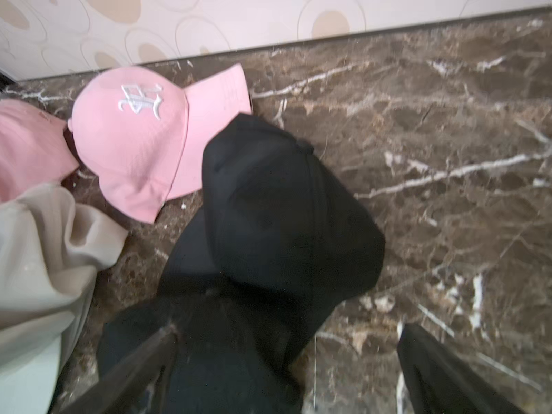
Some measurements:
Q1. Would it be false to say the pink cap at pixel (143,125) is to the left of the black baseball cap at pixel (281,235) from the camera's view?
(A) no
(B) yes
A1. A

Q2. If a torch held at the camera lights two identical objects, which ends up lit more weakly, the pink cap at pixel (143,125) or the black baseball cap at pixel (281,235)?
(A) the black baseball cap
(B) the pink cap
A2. B

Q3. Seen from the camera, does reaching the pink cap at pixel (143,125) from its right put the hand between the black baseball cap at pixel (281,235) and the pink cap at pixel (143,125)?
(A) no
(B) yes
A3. B

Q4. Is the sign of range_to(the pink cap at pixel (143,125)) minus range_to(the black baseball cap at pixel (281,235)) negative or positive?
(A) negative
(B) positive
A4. B

